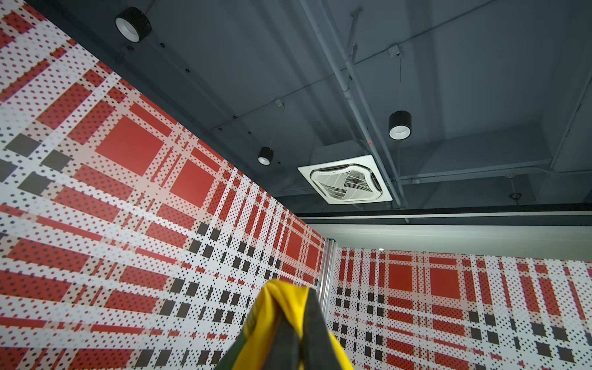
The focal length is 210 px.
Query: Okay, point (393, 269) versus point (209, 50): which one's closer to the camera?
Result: Point (393, 269).
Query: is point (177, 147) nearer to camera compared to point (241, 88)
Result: Yep.
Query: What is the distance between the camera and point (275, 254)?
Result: 58.7 centimetres.
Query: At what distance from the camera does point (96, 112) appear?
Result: 31.1 centimetres.
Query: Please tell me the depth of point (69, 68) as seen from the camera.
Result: 29.2 centimetres.
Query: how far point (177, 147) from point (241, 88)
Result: 276.2 centimetres.
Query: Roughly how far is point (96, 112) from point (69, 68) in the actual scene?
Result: 5.8 centimetres.
